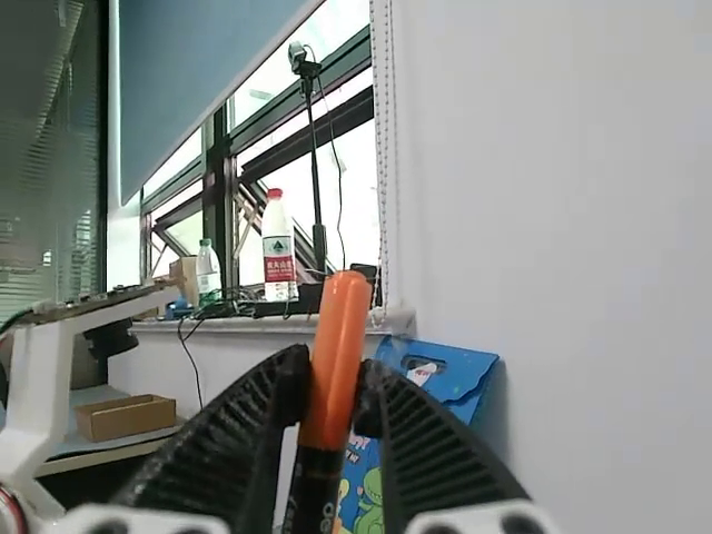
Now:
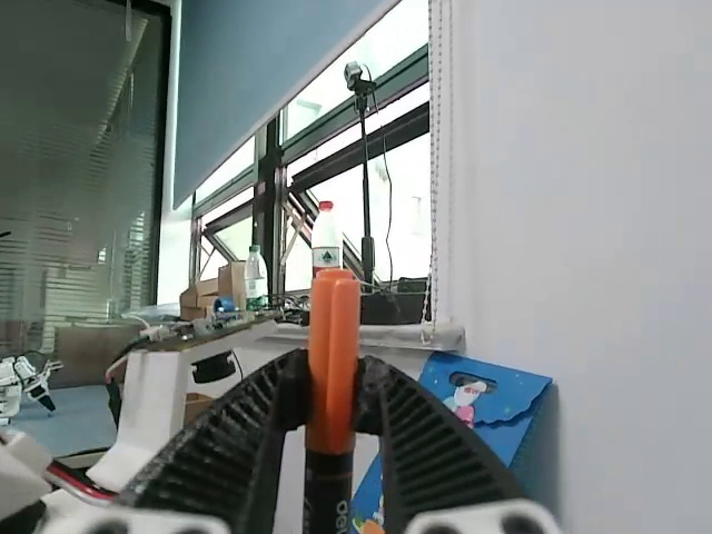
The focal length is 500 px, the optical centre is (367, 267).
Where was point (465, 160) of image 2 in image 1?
[408, 141]
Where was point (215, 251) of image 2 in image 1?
[166, 248]
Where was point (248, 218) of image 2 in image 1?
[199, 212]
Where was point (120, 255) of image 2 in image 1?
[67, 255]
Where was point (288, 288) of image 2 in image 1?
[244, 282]
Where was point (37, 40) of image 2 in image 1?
out of view
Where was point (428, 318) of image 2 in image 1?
[379, 302]
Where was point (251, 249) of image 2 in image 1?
[202, 243]
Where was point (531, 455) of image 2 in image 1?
[481, 432]
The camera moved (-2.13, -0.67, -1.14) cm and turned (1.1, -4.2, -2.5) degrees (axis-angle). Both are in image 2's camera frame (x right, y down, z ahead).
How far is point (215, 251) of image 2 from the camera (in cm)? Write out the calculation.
Same point in image 1: (166, 248)
Lens distortion: small
With the camera's turn undone = (166, 248) rotated by (-1.1, 4.2, 2.5) degrees = (208, 250)
Shift in x = 208 - 215 = -7 px, too small to triangulate
Depth by eye ≈ 268.4 cm
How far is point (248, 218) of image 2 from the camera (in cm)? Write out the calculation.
Same point in image 1: (199, 212)
Lens distortion: small
With the camera's turn undone = (199, 212) rotated by (-1.1, 4.2, 2.5) degrees = (241, 216)
Shift in x = 241 - 248 = -7 px, too small to triangulate
Depth by eye ≈ 225.9 cm
